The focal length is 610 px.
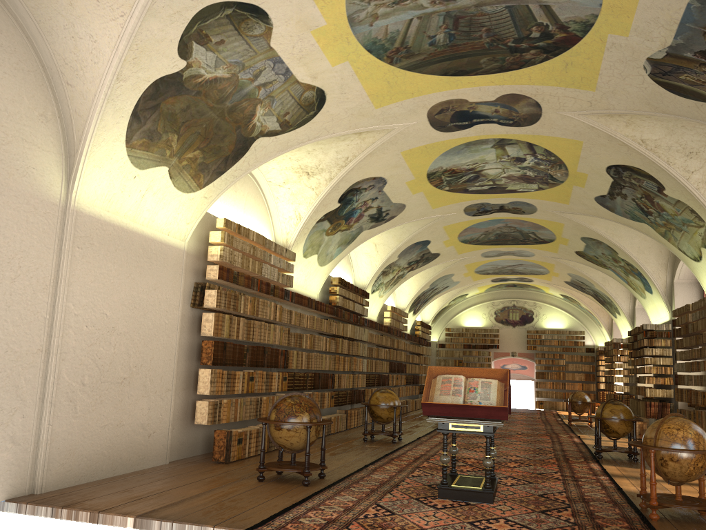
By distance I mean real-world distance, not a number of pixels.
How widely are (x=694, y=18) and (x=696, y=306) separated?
830cm

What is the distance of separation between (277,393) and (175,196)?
6413mm

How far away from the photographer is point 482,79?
11.8 meters

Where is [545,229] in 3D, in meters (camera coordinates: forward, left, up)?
(22.77, -7.18, 1.78)

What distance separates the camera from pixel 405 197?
18230mm

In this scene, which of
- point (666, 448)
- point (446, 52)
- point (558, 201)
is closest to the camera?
point (666, 448)

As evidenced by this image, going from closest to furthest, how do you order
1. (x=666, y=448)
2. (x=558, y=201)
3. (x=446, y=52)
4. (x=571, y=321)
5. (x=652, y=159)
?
(x=666, y=448)
(x=446, y=52)
(x=652, y=159)
(x=558, y=201)
(x=571, y=321)

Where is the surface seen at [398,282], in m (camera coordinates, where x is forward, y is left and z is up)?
(26.92, -2.02, -0.24)

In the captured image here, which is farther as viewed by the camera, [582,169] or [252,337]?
[582,169]

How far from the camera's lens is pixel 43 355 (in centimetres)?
853

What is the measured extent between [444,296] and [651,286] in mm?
16878

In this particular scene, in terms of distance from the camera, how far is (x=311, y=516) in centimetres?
763

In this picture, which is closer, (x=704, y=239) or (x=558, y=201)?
(x=704, y=239)

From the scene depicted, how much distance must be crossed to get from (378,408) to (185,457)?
19.0 ft

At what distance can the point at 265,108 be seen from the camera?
11125mm

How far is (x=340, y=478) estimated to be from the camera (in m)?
10.6

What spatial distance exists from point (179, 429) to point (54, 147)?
581 centimetres

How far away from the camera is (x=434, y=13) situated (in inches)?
380

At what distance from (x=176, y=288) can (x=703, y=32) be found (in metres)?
9.53

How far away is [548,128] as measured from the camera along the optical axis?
44.8 ft

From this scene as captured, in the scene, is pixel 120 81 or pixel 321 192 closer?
pixel 120 81

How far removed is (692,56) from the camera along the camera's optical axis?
9.18 m

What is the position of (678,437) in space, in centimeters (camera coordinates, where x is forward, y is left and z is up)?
(841, -447, -221)
